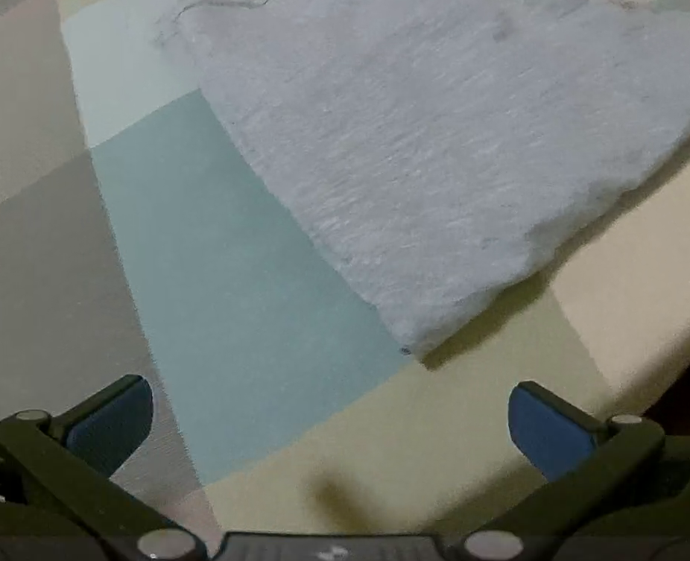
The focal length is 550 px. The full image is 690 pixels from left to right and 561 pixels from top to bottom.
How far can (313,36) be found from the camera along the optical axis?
11.88 inches

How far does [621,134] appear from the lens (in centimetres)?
24.5

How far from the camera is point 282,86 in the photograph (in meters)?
0.28

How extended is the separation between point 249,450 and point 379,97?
17.7 centimetres

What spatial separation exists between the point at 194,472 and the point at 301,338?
7.3 cm

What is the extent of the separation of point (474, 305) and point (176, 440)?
0.441 feet

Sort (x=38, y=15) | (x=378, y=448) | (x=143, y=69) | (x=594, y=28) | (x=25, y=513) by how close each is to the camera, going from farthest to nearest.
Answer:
(x=38, y=15), (x=143, y=69), (x=594, y=28), (x=378, y=448), (x=25, y=513)

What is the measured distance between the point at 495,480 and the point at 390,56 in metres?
0.22

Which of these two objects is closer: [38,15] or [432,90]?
[432,90]

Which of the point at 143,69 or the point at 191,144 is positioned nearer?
the point at 191,144

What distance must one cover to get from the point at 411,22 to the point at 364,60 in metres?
0.05

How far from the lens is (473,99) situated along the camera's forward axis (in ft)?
0.87

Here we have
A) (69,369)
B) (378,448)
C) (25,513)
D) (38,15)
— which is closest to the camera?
(25,513)

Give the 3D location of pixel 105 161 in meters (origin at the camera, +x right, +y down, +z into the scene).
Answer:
(-0.152, -0.075, 0.322)

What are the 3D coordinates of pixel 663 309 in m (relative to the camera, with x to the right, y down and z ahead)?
(0.142, 0.014, 0.217)

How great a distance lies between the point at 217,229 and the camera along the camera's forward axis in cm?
27.5

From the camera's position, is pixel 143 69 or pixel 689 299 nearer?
pixel 689 299

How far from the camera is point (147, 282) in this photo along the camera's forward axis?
10.41 inches

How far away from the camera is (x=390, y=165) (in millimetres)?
243

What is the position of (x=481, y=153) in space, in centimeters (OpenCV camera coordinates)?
(6.3, -5.8, 24.4)

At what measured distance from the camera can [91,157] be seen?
32.7 centimetres

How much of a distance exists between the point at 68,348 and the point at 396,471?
16.9 cm

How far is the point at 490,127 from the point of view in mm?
253
